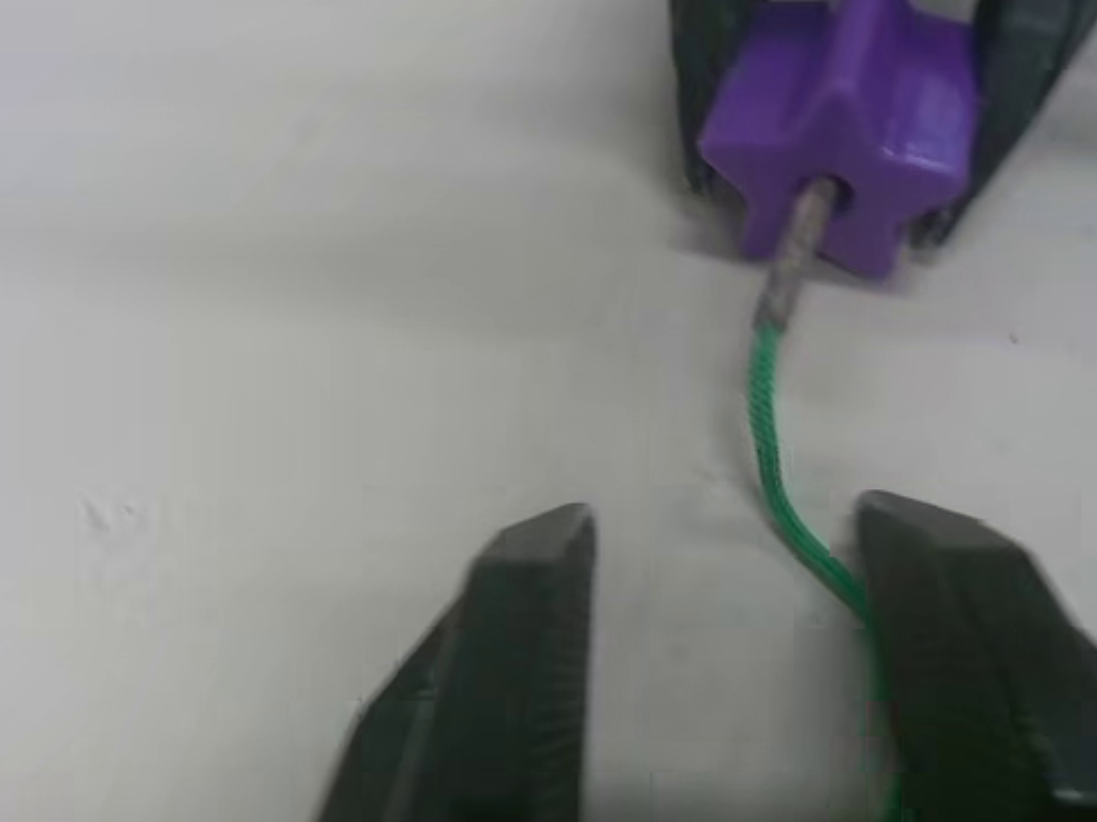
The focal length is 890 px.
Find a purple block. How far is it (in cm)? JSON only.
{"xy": [846, 88], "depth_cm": 9.9}
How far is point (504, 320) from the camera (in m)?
0.12
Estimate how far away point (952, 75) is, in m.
0.11
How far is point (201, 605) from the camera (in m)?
0.10
